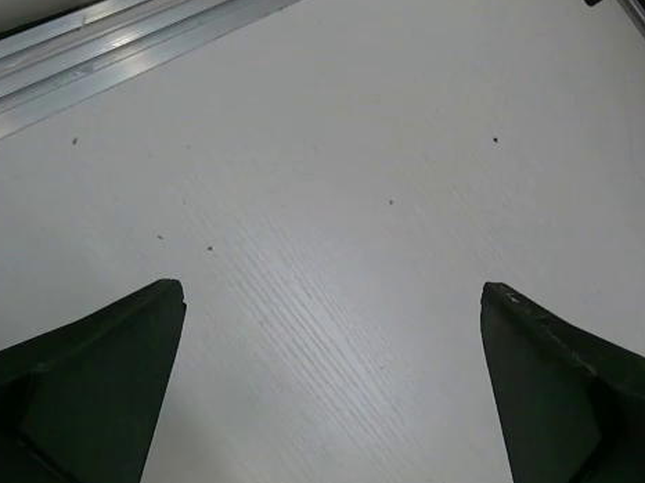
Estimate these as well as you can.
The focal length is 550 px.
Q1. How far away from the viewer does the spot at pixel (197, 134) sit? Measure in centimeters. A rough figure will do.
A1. 33

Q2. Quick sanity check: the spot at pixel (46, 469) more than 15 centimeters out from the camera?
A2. No

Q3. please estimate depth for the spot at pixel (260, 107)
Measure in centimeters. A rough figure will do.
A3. 34

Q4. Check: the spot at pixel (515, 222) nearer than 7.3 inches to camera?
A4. No

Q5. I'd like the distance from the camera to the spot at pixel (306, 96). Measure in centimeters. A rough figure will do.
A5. 35

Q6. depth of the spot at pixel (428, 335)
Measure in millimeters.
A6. 339

